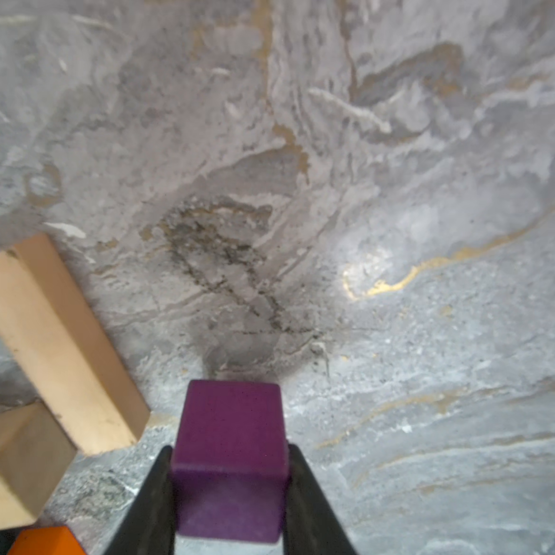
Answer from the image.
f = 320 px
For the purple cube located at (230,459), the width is 2.9 centimetres.
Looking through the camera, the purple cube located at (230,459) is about 7.9 centimetres away.
